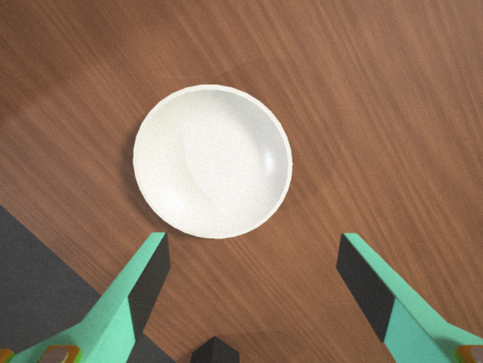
[request] Do we move right or left to line up with the bowl near 212,161?
[reply] Left
[request] Do we move right or left to line up with point 474,262?
[reply] Right
[request] Do we move right or left to line up with point 165,84?
[reply] Left
[request] Do we move right or left to line up with point 112,212?
[reply] Left
[request] In this camera frame, is the bowl near 212,161 above or below where the gripper is pointing, i.e. should it move up or down?
[reply] Up
[request] Give me the range from the camera to the bowl near 212,161. No need to be exact. Don't use digits.
[reply] Eight inches
